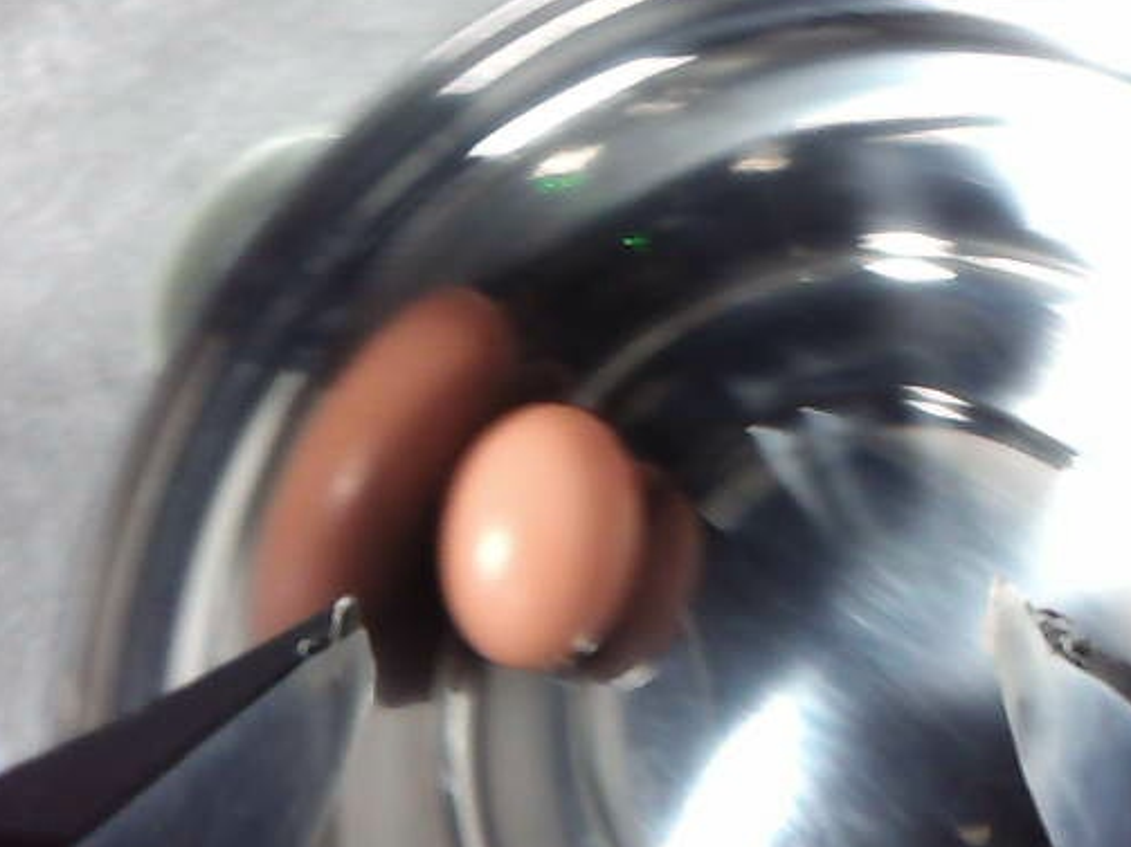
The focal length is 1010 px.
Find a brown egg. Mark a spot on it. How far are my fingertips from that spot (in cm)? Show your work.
Where the fingertips would meet: at (696, 676), depth ≈ 12.3 cm
Brown egg: at (543, 524), depth ≈ 21.2 cm
Forward = object depth - fingertip depth = 21.2 - 12.3 = 8.9 cm
Right of the fingertips ≈ -3.1 cm
Down from the fingertips ≈ -1.0 cm
Straight-line distance = √(forward² + right² + down²) = √(8.9² + (-3.1)² + (-1.0)²) = 9.5 cm
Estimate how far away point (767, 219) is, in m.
0.23
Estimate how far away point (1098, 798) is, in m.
0.11
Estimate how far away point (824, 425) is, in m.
0.26
